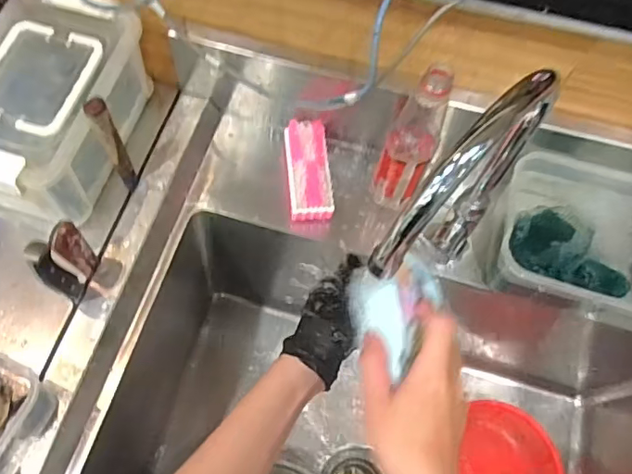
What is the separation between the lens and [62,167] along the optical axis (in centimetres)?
54.3

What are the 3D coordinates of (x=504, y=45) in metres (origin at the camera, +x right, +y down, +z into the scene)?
(0.188, -0.191, 0.573)

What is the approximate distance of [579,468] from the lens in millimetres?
845

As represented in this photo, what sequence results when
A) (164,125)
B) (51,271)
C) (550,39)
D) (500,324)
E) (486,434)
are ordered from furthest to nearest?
(500,324) → (486,434) → (164,125) → (550,39) → (51,271)

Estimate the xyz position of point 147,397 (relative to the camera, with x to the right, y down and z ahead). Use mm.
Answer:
(-233, 222, 697)

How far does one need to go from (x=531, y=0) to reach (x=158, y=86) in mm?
481

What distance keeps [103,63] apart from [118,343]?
319 millimetres

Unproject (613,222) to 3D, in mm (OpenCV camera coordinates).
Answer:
(346, -14, 661)

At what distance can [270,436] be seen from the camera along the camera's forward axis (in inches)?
15.60

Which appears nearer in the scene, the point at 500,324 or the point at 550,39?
the point at 550,39

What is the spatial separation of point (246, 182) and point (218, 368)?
1.180ft

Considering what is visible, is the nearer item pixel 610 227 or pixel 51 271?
pixel 51 271

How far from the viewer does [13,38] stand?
1.942 feet

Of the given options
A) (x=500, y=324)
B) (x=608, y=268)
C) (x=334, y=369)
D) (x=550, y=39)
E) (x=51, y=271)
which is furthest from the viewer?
(x=500, y=324)

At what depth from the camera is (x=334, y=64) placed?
25.52 inches

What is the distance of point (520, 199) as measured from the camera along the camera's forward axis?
0.669m

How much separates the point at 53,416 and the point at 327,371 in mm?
308

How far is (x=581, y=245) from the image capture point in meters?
0.637

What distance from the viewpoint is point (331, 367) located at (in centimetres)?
44.5

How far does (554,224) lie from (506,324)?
1.269 ft

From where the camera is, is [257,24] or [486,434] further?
[486,434]

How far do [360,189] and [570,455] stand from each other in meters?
0.554

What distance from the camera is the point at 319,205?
25.59 inches
